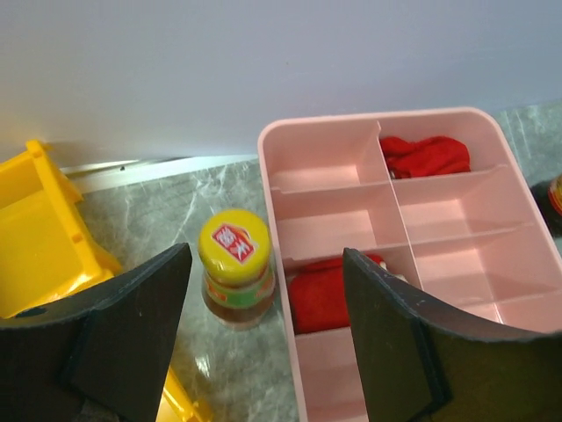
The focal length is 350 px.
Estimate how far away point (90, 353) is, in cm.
7.2
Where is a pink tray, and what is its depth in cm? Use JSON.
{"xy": [467, 237], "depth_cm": 30.5}
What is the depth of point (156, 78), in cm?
27.9
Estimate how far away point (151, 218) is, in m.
0.35
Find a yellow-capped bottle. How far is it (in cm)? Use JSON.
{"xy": [234, 243], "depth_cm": 15.2}
